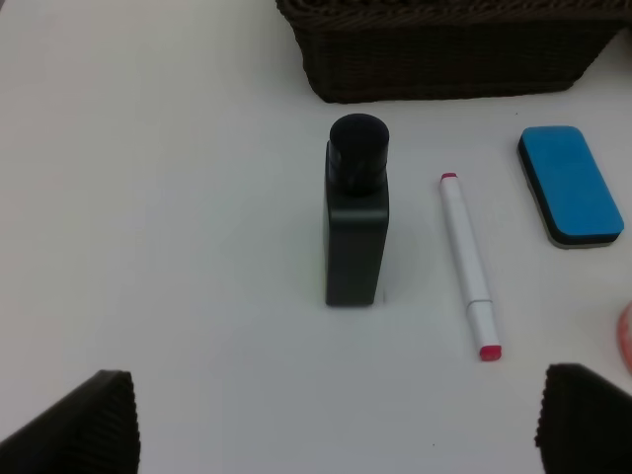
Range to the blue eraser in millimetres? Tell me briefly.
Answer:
Depth: 461 mm.
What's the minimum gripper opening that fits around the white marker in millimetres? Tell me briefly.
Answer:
Around 17 mm, I'd say.
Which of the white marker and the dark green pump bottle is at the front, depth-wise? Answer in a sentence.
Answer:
The dark green pump bottle sits closer.
